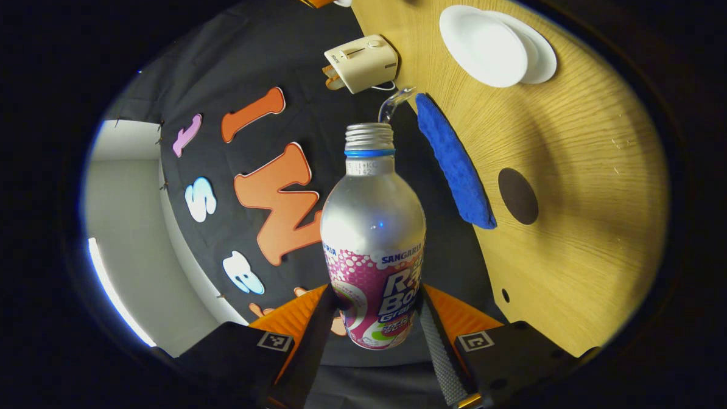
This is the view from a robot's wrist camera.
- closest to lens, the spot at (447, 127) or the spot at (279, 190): the spot at (447, 127)
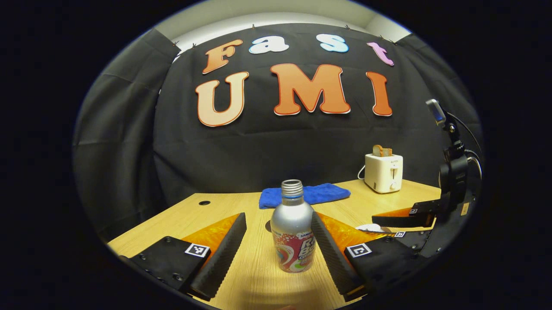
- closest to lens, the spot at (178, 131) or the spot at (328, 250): the spot at (328, 250)
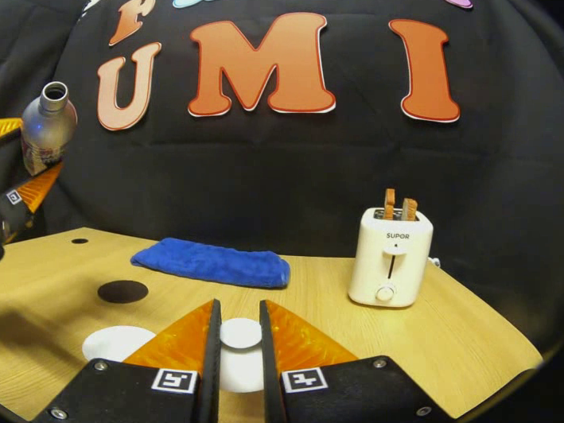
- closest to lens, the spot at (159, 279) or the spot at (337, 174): the spot at (159, 279)
